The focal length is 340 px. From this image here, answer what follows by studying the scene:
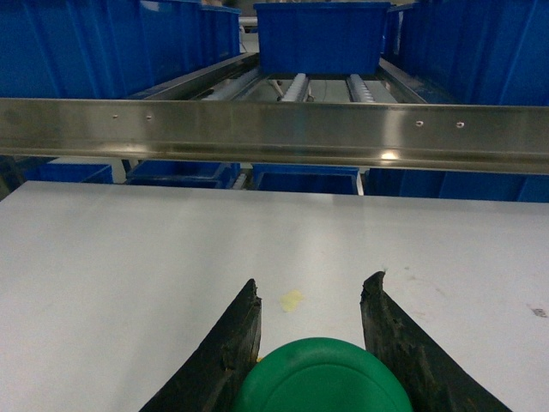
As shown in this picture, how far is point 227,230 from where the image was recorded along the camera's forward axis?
0.554 metres

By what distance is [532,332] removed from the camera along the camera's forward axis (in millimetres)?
396

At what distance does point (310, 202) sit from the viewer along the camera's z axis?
604 mm

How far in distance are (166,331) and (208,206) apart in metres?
0.249

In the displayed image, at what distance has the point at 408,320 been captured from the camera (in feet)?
0.259

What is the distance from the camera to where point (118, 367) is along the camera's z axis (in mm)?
374

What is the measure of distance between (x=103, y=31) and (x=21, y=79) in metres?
0.164

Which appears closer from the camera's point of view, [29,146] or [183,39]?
[29,146]

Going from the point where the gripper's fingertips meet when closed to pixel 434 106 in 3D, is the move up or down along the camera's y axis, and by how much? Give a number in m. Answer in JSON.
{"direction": "up", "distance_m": 0.167}

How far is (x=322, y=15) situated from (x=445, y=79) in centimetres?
41.0

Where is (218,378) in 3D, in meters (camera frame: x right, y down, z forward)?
(-0.011, 0.031, 0.062)

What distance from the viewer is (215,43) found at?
1.032m

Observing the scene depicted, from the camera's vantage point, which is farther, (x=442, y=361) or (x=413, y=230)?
(x=413, y=230)

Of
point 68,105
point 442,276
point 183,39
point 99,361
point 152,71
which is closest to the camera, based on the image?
point 99,361

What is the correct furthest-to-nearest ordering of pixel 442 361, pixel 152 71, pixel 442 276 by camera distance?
1. pixel 152 71
2. pixel 442 276
3. pixel 442 361

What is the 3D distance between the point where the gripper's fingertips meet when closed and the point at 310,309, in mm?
343

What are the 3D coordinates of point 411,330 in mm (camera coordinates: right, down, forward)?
(29, 26, 75)

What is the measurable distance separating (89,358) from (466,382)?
16.81 inches

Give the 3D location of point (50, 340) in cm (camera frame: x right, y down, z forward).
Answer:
(-27.1, 15.5, 40.2)

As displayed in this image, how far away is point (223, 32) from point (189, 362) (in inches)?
46.97

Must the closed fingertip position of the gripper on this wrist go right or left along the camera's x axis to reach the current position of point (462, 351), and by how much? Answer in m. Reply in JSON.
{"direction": "right", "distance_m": 0.194}

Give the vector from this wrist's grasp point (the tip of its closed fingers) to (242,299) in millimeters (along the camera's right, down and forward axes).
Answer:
(-18, -1, -16)

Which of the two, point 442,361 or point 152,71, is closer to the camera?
point 442,361

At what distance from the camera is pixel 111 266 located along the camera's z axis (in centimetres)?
49.8

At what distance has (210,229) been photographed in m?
0.557

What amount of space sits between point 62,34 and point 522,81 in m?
0.658

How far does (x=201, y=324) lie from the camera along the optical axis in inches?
16.41
